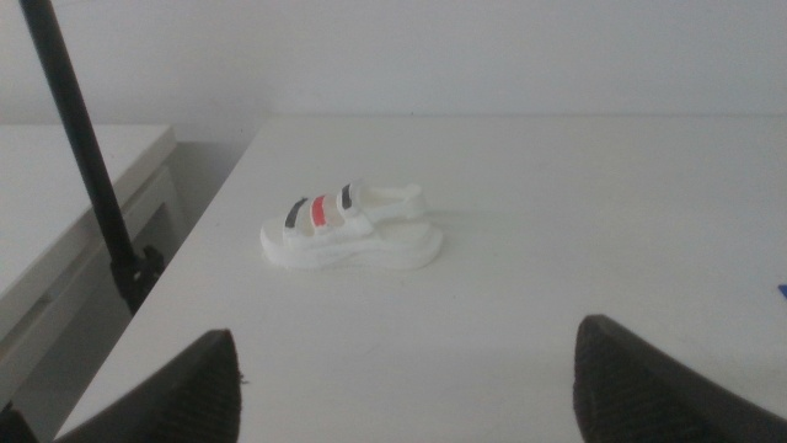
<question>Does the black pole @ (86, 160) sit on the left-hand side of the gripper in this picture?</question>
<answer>yes</answer>
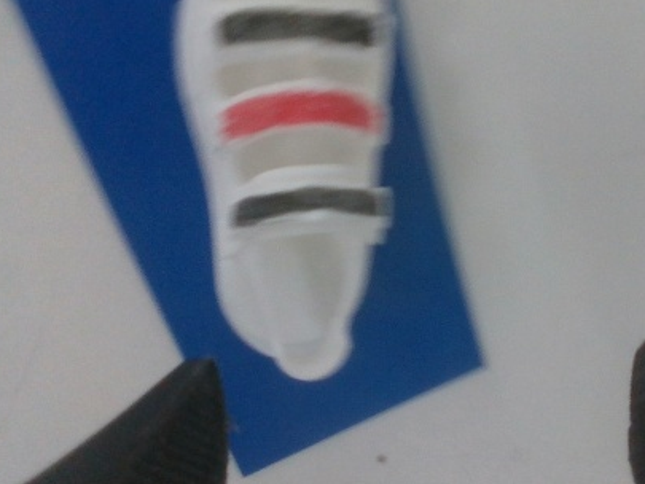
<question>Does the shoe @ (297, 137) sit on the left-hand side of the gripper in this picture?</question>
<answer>yes</answer>
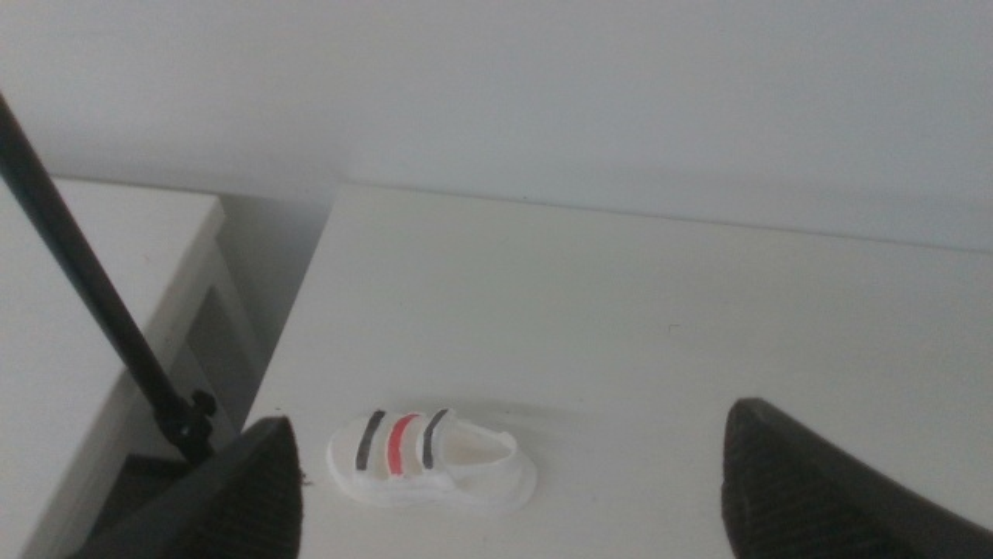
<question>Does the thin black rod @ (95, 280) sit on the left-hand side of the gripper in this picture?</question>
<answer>yes</answer>
